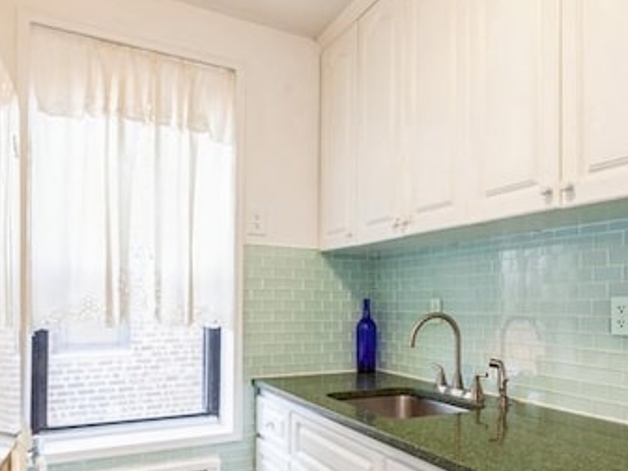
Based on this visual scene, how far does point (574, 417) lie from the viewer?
150cm

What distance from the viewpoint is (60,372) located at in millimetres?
2265

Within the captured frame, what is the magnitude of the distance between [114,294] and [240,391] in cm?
65

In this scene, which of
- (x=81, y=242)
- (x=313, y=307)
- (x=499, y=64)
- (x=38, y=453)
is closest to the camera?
(x=499, y=64)

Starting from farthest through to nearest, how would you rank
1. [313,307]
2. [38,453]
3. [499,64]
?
[313,307]
[38,453]
[499,64]

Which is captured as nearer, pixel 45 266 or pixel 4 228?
pixel 4 228

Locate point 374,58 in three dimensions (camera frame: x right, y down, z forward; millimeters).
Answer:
(248, -677, 2204)

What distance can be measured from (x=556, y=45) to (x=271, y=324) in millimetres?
1624

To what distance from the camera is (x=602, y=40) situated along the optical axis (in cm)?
122

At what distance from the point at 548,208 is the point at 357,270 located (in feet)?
4.63

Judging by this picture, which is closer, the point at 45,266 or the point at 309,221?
the point at 45,266

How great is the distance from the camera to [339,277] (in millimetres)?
2633

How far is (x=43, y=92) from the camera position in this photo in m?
2.21

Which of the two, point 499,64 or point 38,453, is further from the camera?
point 38,453

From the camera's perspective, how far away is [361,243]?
7.29 feet

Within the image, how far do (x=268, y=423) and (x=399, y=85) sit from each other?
1.42 m

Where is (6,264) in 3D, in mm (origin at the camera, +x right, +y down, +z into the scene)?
(-686, 74, 1332)

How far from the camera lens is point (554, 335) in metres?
1.66

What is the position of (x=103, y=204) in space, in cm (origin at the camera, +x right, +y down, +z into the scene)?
(-78, -10, 221)

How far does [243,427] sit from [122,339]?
2.06 ft

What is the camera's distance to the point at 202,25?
2.50 meters

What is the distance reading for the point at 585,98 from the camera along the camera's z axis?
4.12ft

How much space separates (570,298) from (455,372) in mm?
592
